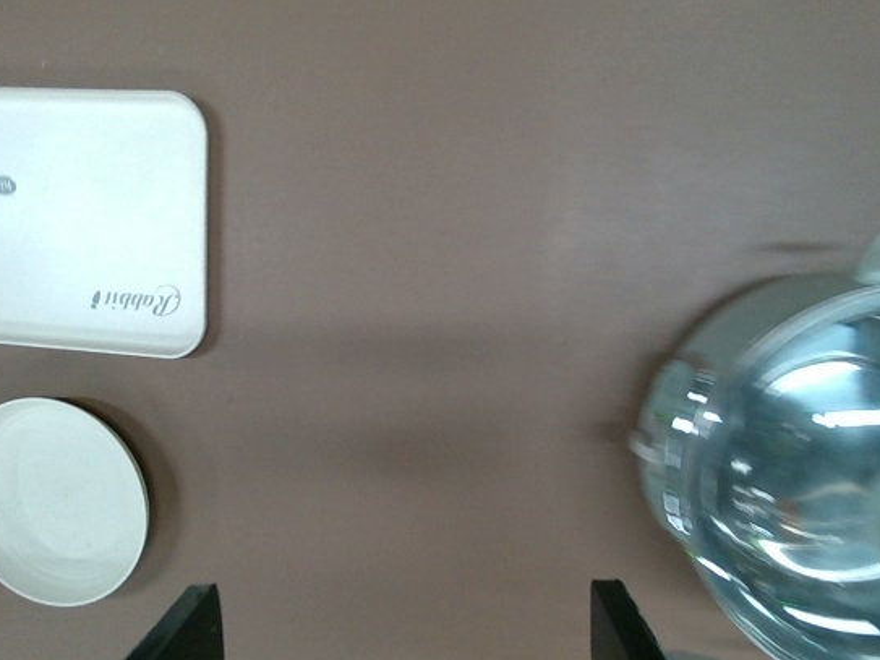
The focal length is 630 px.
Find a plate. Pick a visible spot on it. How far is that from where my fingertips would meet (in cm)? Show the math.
Where the fingertips would meet: at (406, 592), depth ~ 16.4 cm
Plate: at (49, 487), depth ~ 58.9 cm
Forward = object depth - fingertip depth = 58.9 - 16.4 = 42.5 cm
Right of the fingertips ~ -36.7 cm
Down from the fingertips ~ 5.7 cm
Straight-line distance = sqrt(forward**2 + right**2 + down**2) = sqrt(42.5**2 + (-36.7)**2 + 5.7**2) = 56.4 cm
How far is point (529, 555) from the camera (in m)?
0.522
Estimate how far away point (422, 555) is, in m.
0.538
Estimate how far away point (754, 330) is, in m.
0.371
